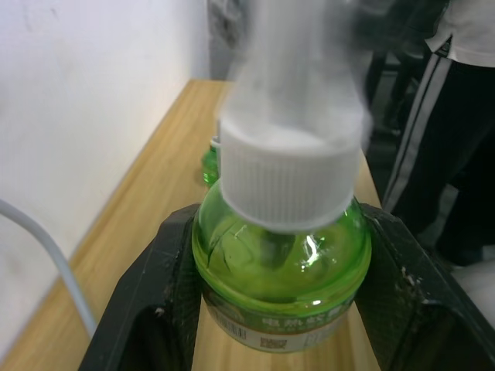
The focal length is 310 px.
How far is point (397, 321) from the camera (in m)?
0.062
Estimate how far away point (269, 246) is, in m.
0.062
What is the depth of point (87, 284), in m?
0.254
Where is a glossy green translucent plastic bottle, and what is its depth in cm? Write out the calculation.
Position in the image: (279, 291)
Endpoints: (195, 260), (360, 283)
Size in pixels = √((360 − 195)² + (283 − 260)²) = 167 px
Physical size ≈ 3.7 cm
Distance from the camera = focal length × physical size ÷ size in pixels = 310 × 3.7 ÷ 167 = 6.9 cm
